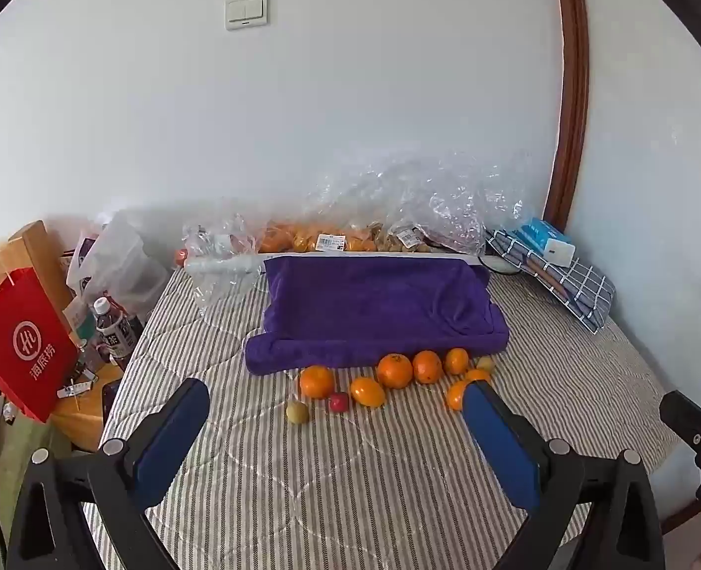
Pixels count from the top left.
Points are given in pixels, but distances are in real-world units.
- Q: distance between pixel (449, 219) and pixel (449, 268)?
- distance from pixel (449, 219) to pixel (449, 268) is roughly 12.2 cm
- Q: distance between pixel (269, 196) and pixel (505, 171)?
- distance from pixel (269, 196) to pixel (505, 171) is roughly 49.4 cm
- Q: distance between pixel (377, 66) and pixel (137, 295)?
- distance from pixel (377, 66) to pixel (137, 295) is roughly 70.6 cm
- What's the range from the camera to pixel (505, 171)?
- The camera is separated from pixel (505, 171) by 50.6 cm.
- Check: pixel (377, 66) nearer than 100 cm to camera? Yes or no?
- Yes.
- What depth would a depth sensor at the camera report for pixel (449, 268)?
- The camera is separated from pixel (449, 268) by 54.0 cm.
